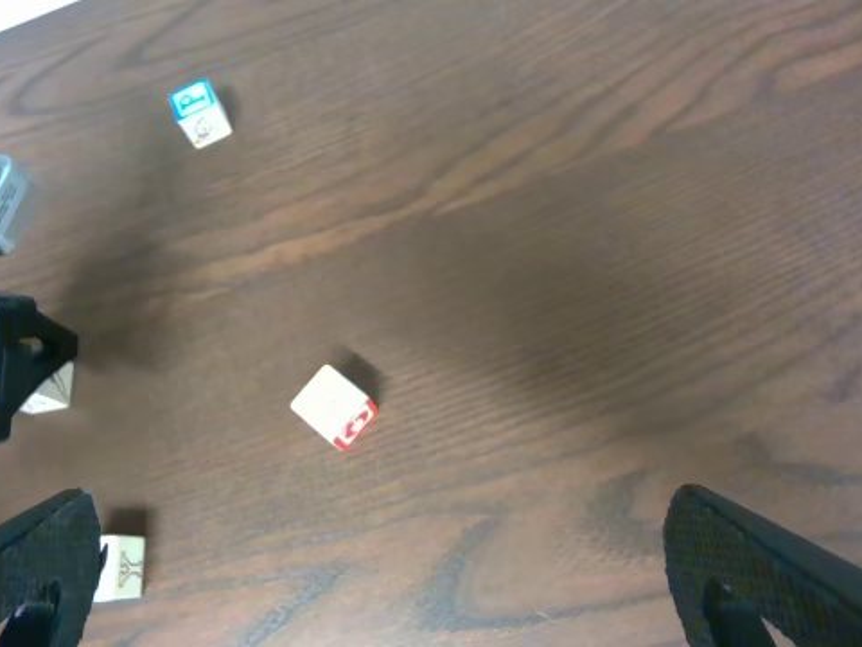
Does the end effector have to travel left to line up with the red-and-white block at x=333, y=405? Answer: Yep
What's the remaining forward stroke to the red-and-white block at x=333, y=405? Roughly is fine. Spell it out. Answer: Eighteen centimetres
